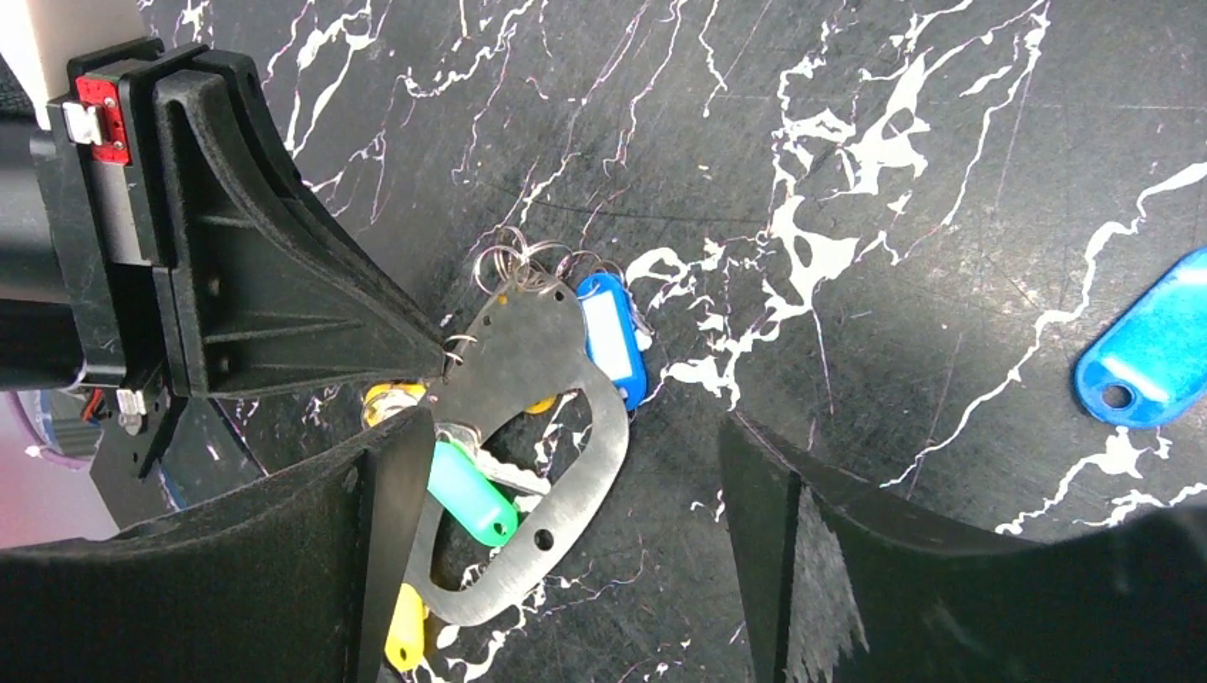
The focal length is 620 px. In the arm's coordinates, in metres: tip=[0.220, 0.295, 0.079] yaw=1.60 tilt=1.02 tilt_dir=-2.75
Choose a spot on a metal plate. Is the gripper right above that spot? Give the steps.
Metal plate: pixel (525, 363)
Where the gripper would land: (676, 408)
Error right in the image ≈ -0.061 m
Error up in the image ≈ 0.017 m
Image right, in the arm's axes = (cos(yaw), sin(yaw)) = (cos(1.60), sin(1.60)) = (-0.029, 1.000)
Image up, in the arm's axes = (-sin(yaw), cos(yaw)) = (-1.000, -0.029)
Move = error right · image right + error up · image up = -0.061 · (-0.029, 1.000) + 0.017 · (-1.000, -0.029) = (-0.015, -0.061) m
Goal = tip + move = (0.220, 0.295) + (-0.015, -0.061) = (0.205, 0.234) m
Length of the move = √((-0.015)² + (-0.061)²) = 0.063 m
Lined up (within 0.02 m)? 0.063 ≥ 0.02, so no
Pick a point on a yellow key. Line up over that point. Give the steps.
Yellow key: pixel (404, 639)
Where the gripper would land: (676, 408)
Error right in the image ≈ -0.124 m
Error up in the image ≈ -0.099 m
Image right, in the arm's axes = (cos(yaw), sin(yaw)) = (cos(1.60), sin(1.60)) = (-0.029, 1.000)
Image up, in the arm's axes = (-sin(yaw), cos(yaw)) = (-1.000, -0.029)
Move = error right · image right + error up · image up = -0.124 · (-0.029, 1.000) + (-0.099) · (-1.000, -0.029) = (0.103, -0.121) m
Goal = tip + move = (0.220, 0.295) + (0.103, -0.121) = (0.323, 0.174) m
Length of the move = √(0.103² + (-0.121)²) = 0.159 m
Lined up before the move (within 0.02 m)? 0.159 ≥ 0.02, so no
